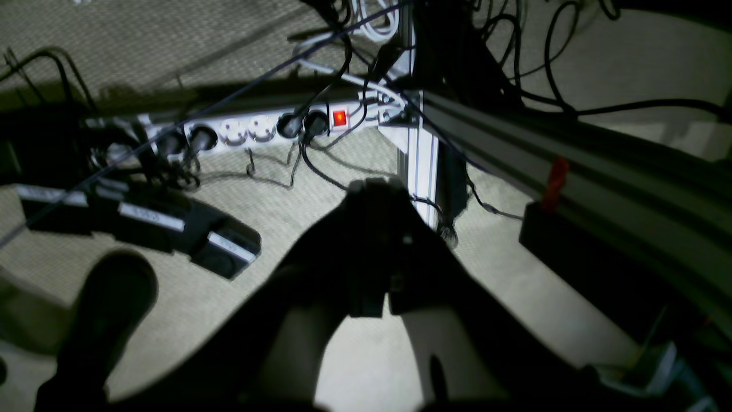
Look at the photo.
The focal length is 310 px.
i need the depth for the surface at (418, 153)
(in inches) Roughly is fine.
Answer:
Roughly 23 inches
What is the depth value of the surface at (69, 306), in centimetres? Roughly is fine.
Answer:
Roughly 65 centimetres
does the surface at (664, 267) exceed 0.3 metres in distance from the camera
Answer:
No
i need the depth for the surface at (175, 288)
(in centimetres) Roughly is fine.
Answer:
Roughly 69 centimetres
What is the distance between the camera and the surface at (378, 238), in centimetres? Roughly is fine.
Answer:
Roughly 9 centimetres
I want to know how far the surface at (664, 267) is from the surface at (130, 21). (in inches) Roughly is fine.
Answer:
Roughly 26 inches
